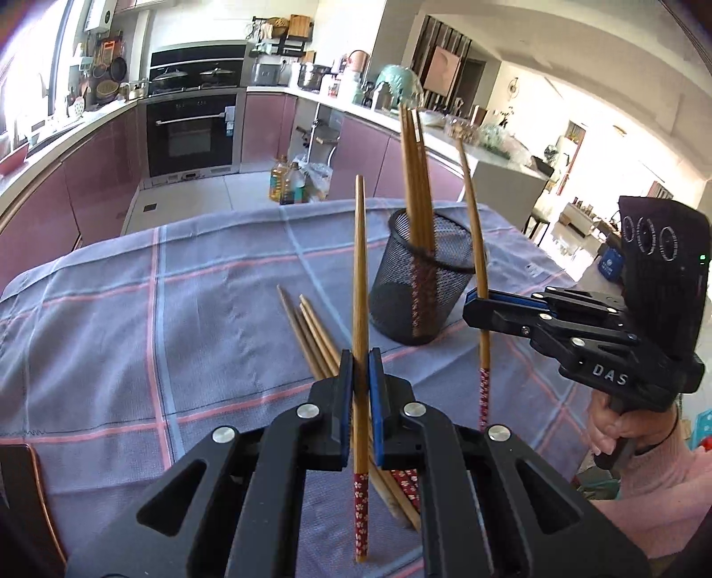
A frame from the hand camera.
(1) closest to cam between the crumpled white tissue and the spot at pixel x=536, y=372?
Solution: no crumpled white tissue in view
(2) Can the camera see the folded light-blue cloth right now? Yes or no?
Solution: no
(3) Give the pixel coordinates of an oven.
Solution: x=192, y=133
